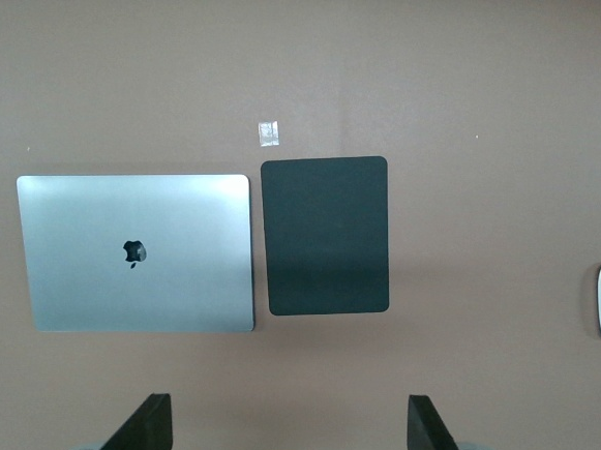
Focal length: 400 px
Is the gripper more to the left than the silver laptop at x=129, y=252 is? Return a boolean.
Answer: false
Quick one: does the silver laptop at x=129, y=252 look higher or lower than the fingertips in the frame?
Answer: higher
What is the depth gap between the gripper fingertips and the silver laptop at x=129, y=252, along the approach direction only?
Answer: around 36.6 cm
